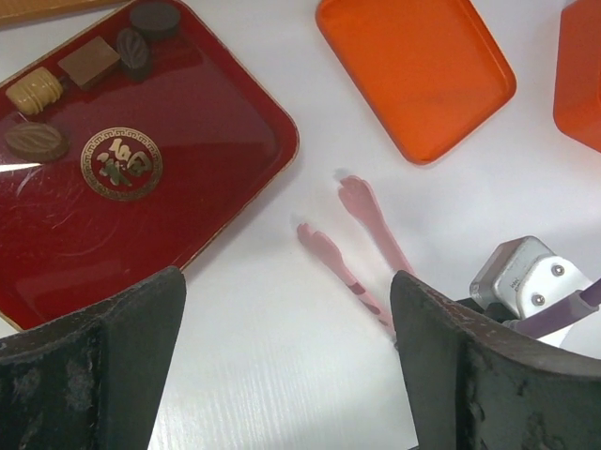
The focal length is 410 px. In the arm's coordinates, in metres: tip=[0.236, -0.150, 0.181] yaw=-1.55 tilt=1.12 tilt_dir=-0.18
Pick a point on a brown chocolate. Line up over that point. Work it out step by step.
Brown chocolate: pixel (88, 65)
Where the gripper would land: (206, 289)
Offset right in the image ≈ -0.095 m
Offset up in the image ≈ 0.154 m
Image right, in the arm's axes = (cos(yaw), sin(yaw)) = (cos(-1.55), sin(-1.55)) = (0.021, -1.000)
Image up, in the arm's axes = (-sin(yaw), cos(yaw)) = (1.000, 0.021)
Move = offset right × image right + offset up × image up = -0.095 × (0.021, -1.000) + 0.154 × (1.000, 0.021) = (0.152, 0.098) m
Goal = tip + move = (0.236, -0.150) + (0.152, 0.098) = (0.388, -0.052) m
Length of the move = √(0.152² + 0.098²) = 0.181 m
Already lined up (within 0.02 m)? 0.181 ≥ 0.02, so no
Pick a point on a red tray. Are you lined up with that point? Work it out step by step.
Red tray: pixel (47, 246)
Where the gripper would land: (206, 289)
Offset right in the image ≈ -0.108 m
Offset up in the image ≈ 0.026 m
Image right, in the arm's axes = (cos(yaw), sin(yaw)) = (cos(-1.55), sin(-1.55)) = (0.021, -1.000)
Image up, in the arm's axes = (-sin(yaw), cos(yaw)) = (1.000, 0.021)
Move = offset right × image right + offset up × image up = -0.108 × (0.021, -1.000) + 0.026 × (1.000, 0.021) = (0.024, 0.109) m
Goal = tip + move = (0.236, -0.150) + (0.024, 0.109) = (0.260, -0.041) m
Length of the move = √(0.024² + 0.109²) = 0.112 m
Lined up (within 0.02 m)? 0.112 ≥ 0.02, so no
